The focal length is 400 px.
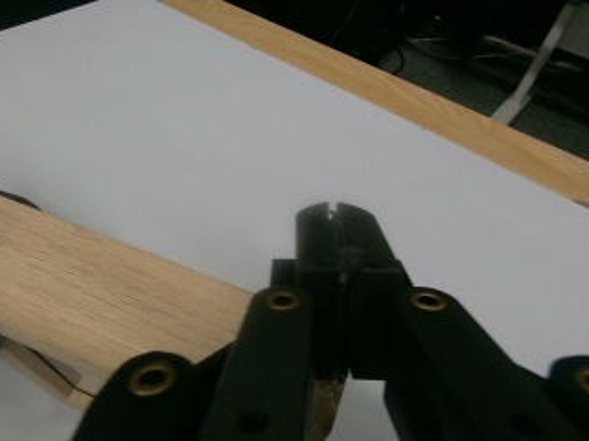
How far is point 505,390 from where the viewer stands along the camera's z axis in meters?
0.051

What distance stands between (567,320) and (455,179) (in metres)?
0.125

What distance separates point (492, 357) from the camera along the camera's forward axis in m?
0.057

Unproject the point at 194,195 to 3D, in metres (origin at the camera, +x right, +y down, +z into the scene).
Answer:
(-0.071, -0.017, 0.281)

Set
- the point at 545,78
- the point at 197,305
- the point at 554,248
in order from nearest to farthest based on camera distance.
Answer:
the point at 197,305 < the point at 554,248 < the point at 545,78

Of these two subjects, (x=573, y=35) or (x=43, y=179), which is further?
(x=573, y=35)

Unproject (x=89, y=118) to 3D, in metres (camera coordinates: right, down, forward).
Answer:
(-0.168, -0.084, 0.325)

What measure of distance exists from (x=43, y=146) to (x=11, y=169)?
30 millimetres

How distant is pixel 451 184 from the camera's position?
311 millimetres

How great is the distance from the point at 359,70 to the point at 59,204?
1.095ft

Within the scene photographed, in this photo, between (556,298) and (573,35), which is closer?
(556,298)

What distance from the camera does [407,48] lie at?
66.58 inches

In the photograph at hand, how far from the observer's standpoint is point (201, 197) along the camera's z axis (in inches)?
11.05

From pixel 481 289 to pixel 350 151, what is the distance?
143 mm

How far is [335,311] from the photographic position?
0.260 ft

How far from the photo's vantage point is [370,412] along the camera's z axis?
197mm

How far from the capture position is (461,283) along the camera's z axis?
0.827 feet

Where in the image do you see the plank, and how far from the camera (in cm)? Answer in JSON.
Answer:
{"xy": [59, 276], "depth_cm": 8.6}
